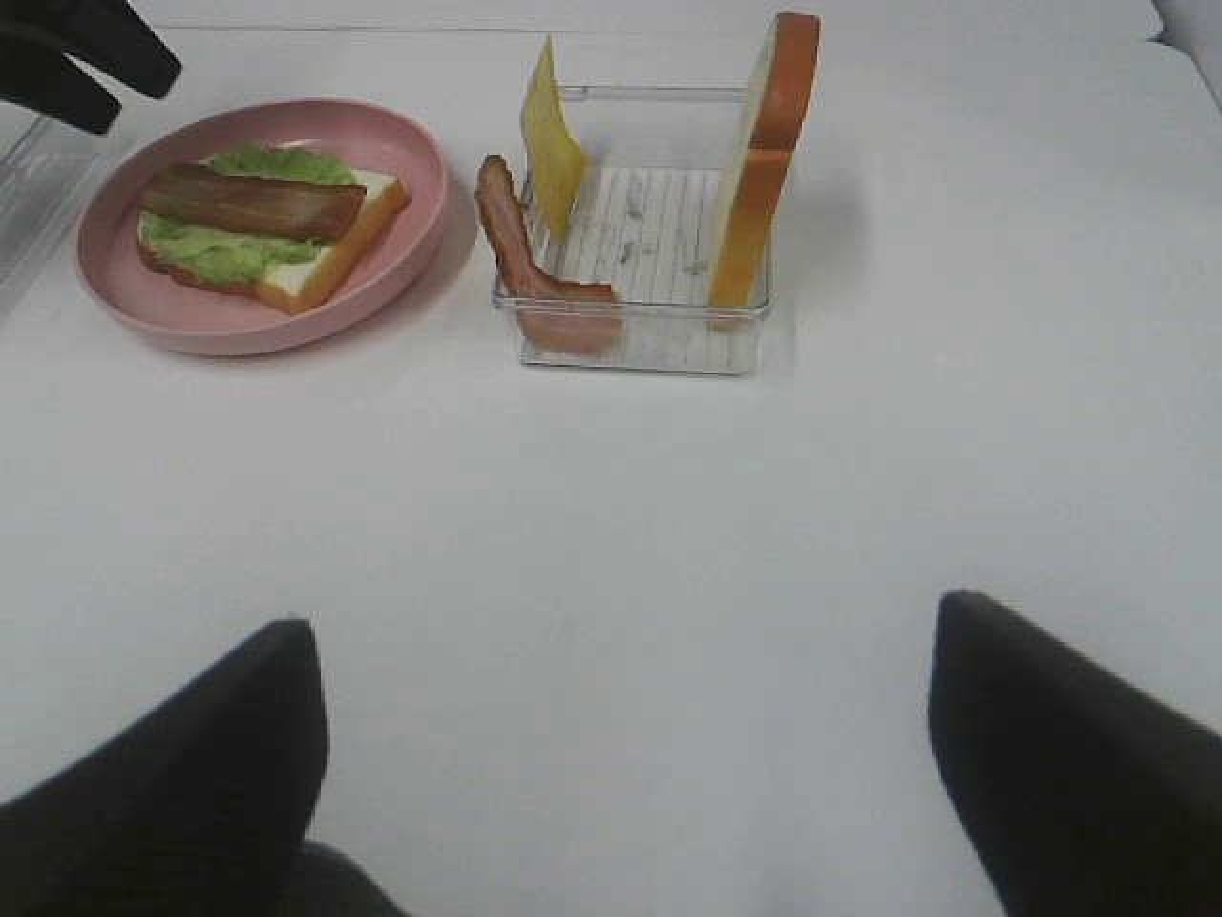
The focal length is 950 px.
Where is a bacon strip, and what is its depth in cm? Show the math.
Pixel: (188, 191)
Edges: (143, 188), (355, 216)
Apparent size = sqrt((355 - 143)**2 + (216 - 188)**2) = 214 px
Physical size ~ 12.5 cm
Distance = focal length * physical size / apparent size = 950 * 12.5 / 214 = 55.5 cm
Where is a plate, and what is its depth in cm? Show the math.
Pixel: (176, 316)
Edges: (78, 274), (445, 182)
Apparent size = sqrt((445 - 78)**2 + (274 - 182)**2) = 378 px
Physical size ~ 20.0 cm
Distance = focal length * physical size / apparent size = 950 * 20.0 / 378 = 50.3 cm
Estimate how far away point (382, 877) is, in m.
0.334
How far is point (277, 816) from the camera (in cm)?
10.4
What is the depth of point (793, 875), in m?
0.327
